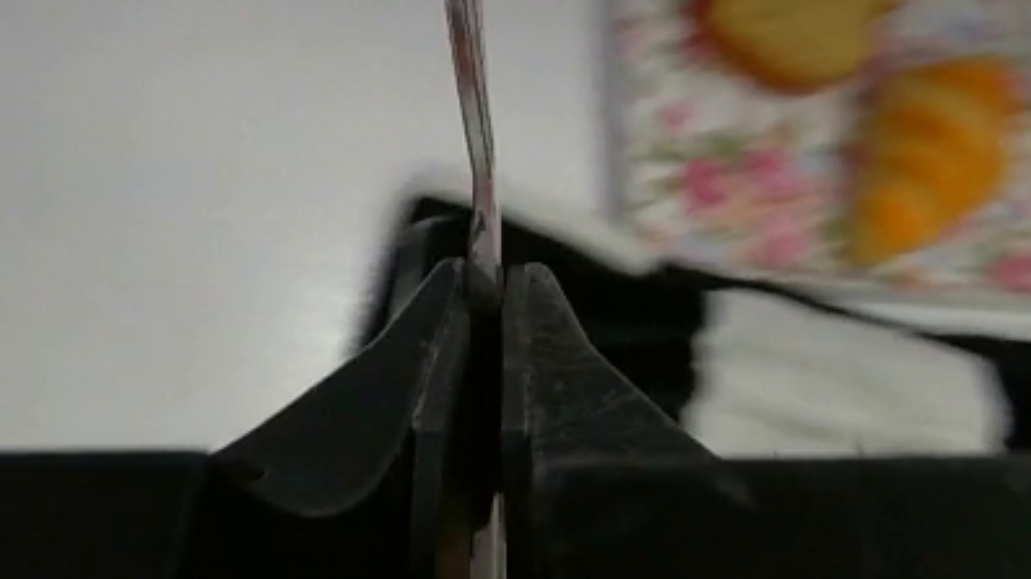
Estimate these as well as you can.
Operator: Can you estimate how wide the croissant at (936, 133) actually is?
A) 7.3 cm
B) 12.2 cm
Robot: A
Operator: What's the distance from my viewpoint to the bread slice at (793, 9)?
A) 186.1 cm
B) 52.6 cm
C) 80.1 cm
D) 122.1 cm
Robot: B
